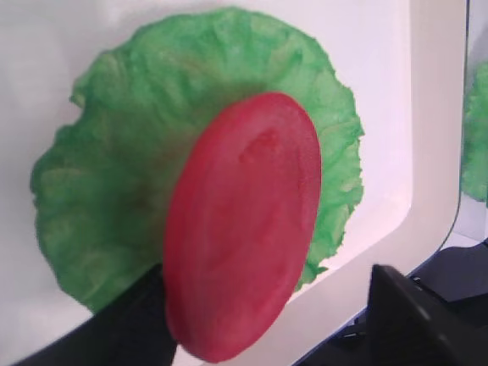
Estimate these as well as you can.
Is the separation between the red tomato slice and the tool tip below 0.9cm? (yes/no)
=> no
